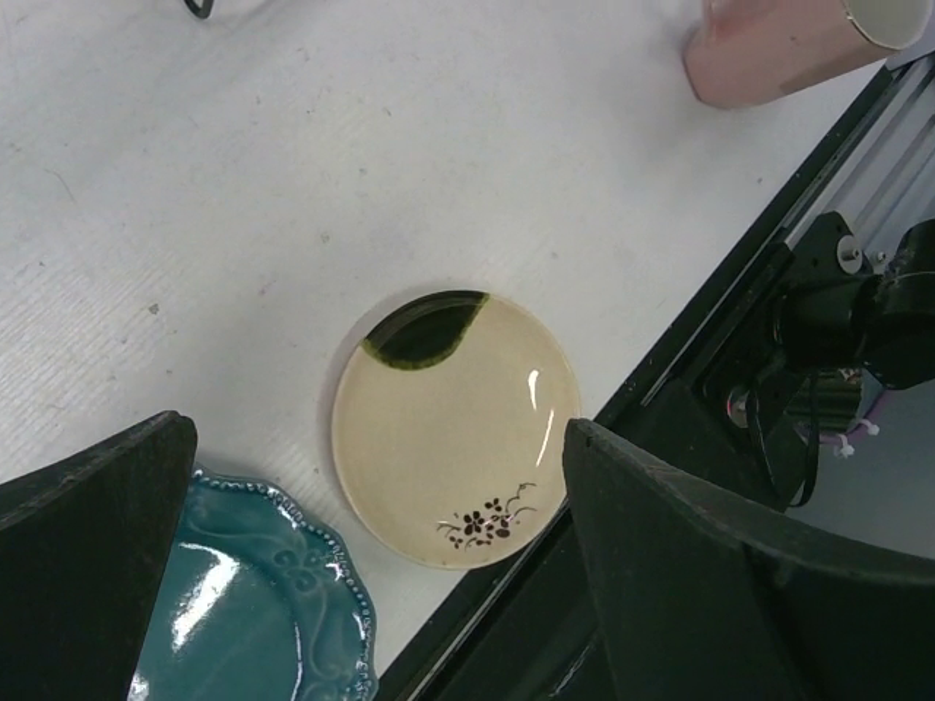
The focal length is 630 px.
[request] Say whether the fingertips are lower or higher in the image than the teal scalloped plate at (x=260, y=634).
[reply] Higher.
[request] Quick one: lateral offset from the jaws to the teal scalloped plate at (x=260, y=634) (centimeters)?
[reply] 6.2 centimeters left.
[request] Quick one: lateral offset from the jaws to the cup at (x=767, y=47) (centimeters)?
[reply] 22.1 centimeters right.
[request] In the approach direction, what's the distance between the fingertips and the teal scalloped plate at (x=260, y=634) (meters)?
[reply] 0.009 meters.
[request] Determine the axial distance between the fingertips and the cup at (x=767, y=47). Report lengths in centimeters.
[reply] 29.8 centimeters.
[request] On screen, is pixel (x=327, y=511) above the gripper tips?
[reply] No.
